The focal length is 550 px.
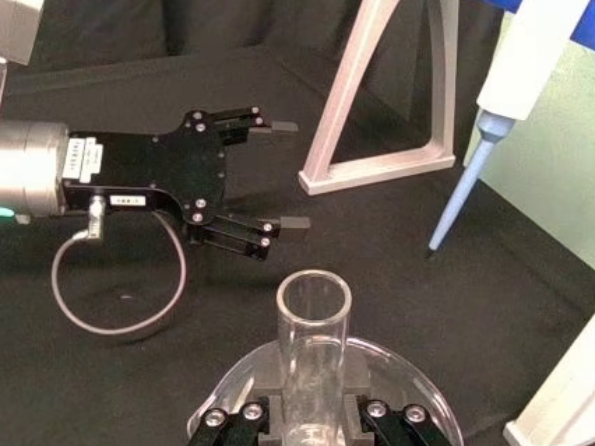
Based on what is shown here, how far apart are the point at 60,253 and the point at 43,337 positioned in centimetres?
7.8

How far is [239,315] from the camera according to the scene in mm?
398

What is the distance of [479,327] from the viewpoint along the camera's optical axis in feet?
1.362

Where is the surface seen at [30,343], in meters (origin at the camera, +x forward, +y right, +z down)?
(0.362, -0.179, 0.081)

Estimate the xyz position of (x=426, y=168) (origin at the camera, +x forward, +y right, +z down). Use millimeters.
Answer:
(562, 130, -56)

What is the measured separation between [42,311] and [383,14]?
13.33 inches

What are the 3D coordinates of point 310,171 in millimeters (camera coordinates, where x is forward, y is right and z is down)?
(512, 12, -48)

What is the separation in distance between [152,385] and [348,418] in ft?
0.743

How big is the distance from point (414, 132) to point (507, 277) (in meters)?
0.224

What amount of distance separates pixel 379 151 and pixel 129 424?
375mm

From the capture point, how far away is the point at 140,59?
0.722m

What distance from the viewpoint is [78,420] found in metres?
0.324

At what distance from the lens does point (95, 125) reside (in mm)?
595

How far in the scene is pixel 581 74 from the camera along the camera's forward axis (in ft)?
2.447

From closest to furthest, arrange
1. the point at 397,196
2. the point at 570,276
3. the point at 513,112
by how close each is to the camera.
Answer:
the point at 513,112
the point at 570,276
the point at 397,196

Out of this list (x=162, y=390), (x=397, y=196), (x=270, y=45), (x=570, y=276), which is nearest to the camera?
(x=162, y=390)

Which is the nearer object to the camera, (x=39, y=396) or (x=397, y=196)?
(x=39, y=396)

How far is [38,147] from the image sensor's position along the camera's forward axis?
0.306 meters

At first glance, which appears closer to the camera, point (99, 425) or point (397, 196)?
point (99, 425)

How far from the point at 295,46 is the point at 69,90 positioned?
12.70 inches

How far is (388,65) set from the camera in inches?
33.54

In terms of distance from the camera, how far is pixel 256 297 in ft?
1.356

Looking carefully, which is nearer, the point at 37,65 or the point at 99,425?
the point at 99,425
